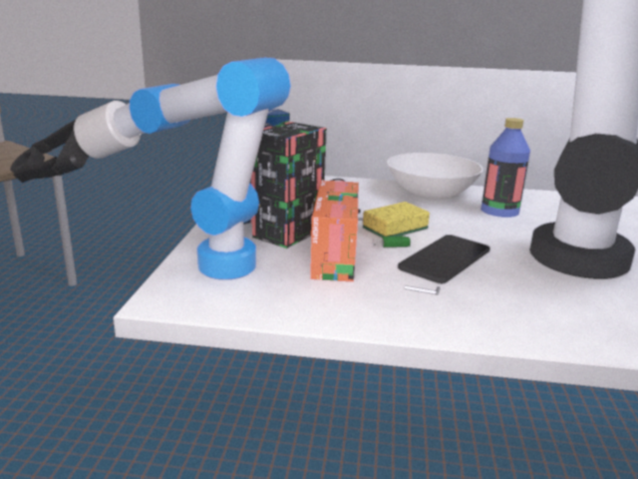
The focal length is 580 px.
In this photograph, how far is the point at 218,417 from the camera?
1475 millimetres

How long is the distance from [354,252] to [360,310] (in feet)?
0.283

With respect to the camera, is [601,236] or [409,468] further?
[409,468]

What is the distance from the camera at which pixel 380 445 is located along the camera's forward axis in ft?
4.609

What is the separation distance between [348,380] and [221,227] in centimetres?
101.2

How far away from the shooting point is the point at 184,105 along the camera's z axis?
74.8 centimetres

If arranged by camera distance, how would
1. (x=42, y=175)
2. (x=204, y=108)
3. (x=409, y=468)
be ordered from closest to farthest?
(x=204, y=108), (x=42, y=175), (x=409, y=468)

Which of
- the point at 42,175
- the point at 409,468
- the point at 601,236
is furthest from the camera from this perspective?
the point at 409,468

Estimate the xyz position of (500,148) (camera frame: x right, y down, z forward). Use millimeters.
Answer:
(306, -153, 986)

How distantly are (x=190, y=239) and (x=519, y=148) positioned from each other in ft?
1.834

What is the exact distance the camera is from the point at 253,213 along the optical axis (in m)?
0.775

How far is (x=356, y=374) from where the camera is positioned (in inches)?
65.48

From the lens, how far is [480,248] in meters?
0.868

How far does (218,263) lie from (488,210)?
516 millimetres

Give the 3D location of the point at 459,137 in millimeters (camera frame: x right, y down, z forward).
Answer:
(345, -252, 1444)

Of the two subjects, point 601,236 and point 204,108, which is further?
point 601,236

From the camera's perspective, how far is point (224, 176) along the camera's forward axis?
71.7 centimetres

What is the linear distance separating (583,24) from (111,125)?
2.122ft

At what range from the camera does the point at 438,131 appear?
56.88 inches

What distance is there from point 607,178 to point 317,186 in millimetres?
397

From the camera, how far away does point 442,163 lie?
3.919ft

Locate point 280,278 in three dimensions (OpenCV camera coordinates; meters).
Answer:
(-0.051, 0.052, 0.774)
